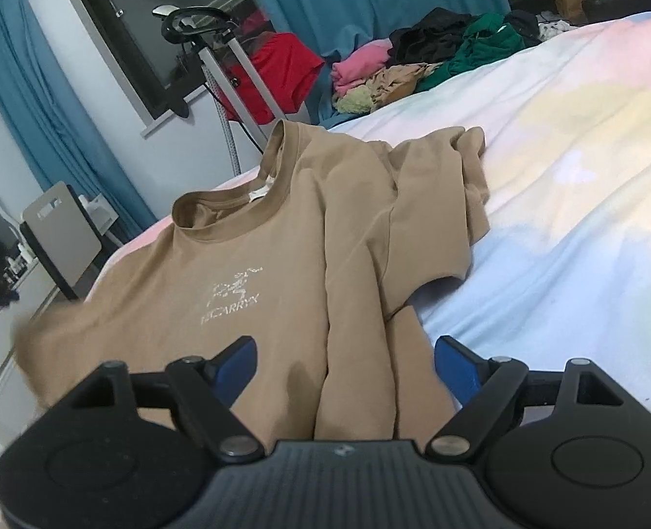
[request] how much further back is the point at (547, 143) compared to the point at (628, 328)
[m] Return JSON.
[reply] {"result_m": 0.13}
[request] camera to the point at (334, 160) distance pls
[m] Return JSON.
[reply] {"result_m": 0.33}
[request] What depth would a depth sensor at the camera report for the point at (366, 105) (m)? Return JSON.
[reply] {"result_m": 1.08}
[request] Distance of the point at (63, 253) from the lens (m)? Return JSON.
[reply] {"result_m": 1.08}
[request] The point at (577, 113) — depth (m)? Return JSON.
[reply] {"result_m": 0.26}
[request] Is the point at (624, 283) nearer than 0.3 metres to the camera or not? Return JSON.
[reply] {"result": true}
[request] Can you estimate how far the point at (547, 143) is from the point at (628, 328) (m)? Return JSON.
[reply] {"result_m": 0.19}
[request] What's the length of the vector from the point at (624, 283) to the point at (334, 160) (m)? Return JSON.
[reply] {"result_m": 0.27}
